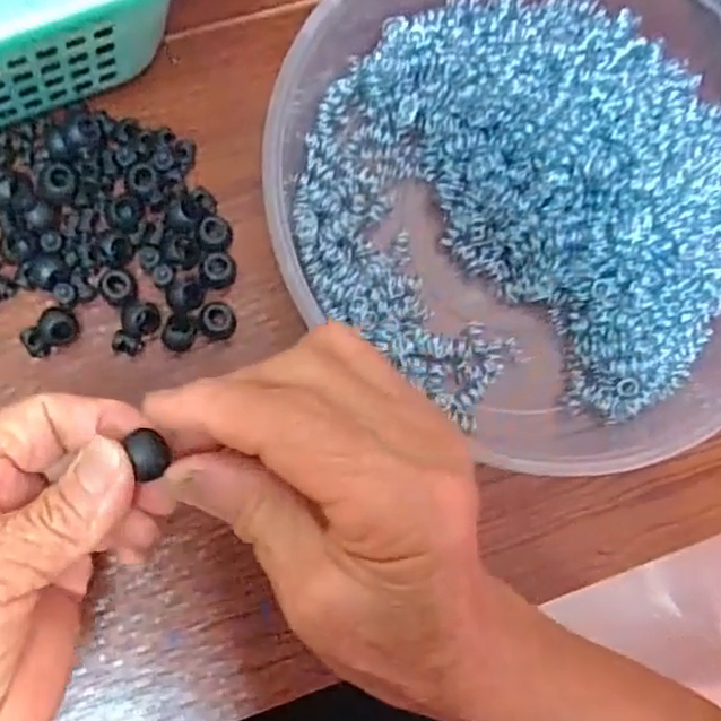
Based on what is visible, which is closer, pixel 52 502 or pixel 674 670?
pixel 52 502

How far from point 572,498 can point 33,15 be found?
267 millimetres

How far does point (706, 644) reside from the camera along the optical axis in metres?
0.945

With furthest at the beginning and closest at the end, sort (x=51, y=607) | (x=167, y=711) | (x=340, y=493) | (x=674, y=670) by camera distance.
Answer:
(x=674, y=670) → (x=167, y=711) → (x=51, y=607) → (x=340, y=493)

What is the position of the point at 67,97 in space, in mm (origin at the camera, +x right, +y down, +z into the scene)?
(-121, -107, 304)

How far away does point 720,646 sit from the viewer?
933mm

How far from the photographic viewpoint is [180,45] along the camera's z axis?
13.57 inches

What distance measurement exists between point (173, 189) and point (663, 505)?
9.99 inches

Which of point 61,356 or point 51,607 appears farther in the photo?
point 61,356

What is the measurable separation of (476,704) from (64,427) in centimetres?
14.5

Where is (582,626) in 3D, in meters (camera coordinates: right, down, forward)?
(0.316, 0.384, 1.052)

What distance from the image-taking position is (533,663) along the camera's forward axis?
216 mm

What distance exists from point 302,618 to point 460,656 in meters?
0.045

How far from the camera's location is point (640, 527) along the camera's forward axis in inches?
13.07

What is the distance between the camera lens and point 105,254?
1.002ft

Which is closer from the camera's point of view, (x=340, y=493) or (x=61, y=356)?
(x=340, y=493)

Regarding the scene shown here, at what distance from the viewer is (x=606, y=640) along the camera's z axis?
1033 millimetres

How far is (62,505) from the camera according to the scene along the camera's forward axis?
0.193 metres

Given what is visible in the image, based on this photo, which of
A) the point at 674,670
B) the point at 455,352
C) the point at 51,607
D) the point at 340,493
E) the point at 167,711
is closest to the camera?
the point at 340,493

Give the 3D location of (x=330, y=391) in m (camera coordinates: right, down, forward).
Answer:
(-0.008, 0.009, 0.196)

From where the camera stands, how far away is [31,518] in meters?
0.189

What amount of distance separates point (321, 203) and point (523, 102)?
9.0 cm

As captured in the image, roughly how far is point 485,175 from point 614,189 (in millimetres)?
51
